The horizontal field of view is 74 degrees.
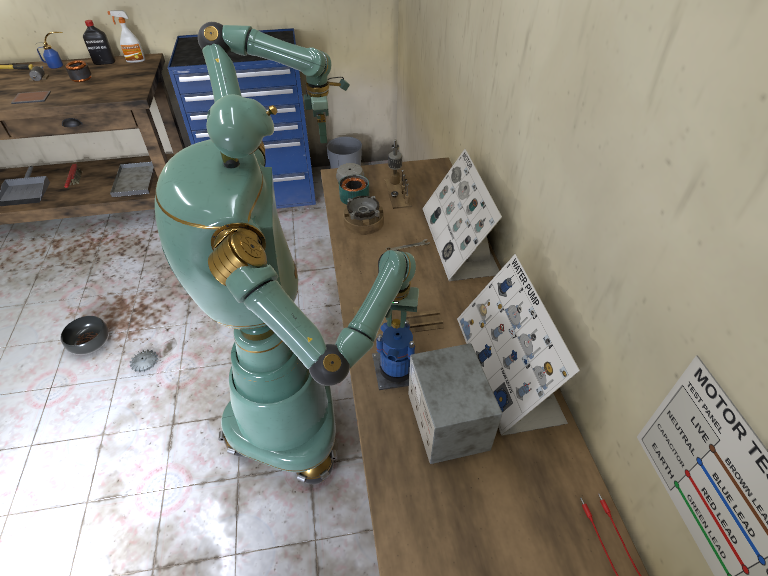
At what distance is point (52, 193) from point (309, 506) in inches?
98.98

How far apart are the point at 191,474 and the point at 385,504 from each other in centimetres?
122.2

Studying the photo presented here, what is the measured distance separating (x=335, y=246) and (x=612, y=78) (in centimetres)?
112.1

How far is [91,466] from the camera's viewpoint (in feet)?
7.054

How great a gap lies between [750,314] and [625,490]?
0.606m

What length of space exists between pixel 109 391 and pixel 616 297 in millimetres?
2278

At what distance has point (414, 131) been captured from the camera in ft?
10.008

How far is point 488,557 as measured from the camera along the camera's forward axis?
45.68 inches

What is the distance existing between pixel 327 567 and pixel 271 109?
1.614 m

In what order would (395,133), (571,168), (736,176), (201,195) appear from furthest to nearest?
1. (395,133)
2. (571,168)
3. (201,195)
4. (736,176)

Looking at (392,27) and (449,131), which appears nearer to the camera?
(449,131)

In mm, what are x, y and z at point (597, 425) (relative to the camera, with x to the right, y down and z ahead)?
(545, 351, 1291)

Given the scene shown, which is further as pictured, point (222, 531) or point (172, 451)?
point (172, 451)

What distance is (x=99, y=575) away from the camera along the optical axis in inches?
73.22

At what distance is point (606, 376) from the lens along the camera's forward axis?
1.218 metres

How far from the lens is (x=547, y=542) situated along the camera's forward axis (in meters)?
1.182

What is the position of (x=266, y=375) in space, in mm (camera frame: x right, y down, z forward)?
(-389, 290, 1676)

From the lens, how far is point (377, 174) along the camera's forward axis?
2.250m

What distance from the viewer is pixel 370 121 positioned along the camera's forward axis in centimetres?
356.2

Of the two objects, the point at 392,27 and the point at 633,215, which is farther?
the point at 392,27

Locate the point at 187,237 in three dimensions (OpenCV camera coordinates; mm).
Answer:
(-450, -116, 1160)

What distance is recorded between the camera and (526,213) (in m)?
1.566

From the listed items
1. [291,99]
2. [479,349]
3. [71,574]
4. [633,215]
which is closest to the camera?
[633,215]
